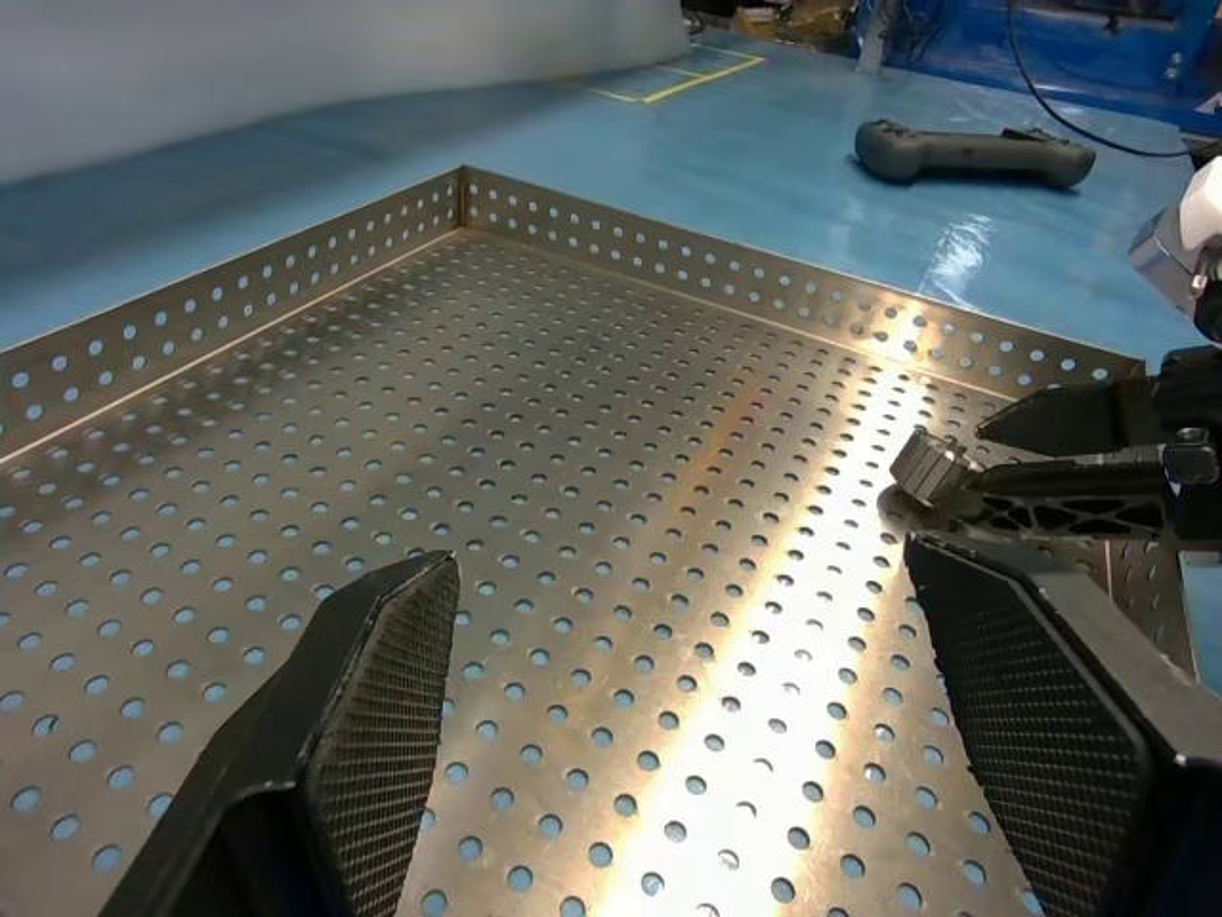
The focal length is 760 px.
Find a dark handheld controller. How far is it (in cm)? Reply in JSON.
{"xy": [892, 151], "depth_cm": 66.6}
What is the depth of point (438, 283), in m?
0.397
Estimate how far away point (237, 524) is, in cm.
25.0
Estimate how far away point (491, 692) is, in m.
0.214
